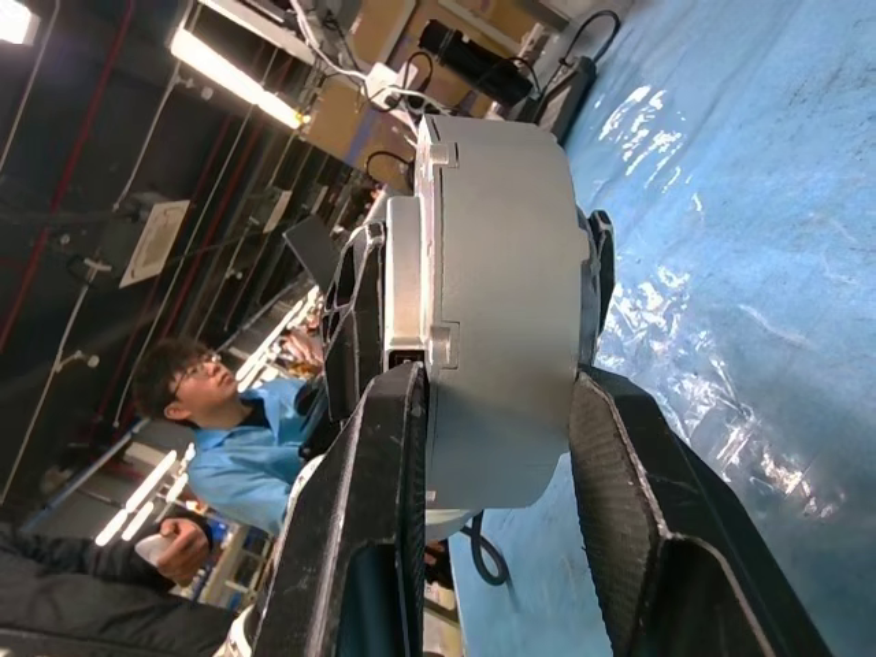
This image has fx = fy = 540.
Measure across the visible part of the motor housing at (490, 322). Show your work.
Physical size ≈ 8.0 cm
Endpoints: (490, 121), (490, 508)
Size in the image = 508 - 121 = 387 px
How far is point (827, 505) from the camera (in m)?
0.15
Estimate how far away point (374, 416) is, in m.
0.07
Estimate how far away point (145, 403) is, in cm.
107.1
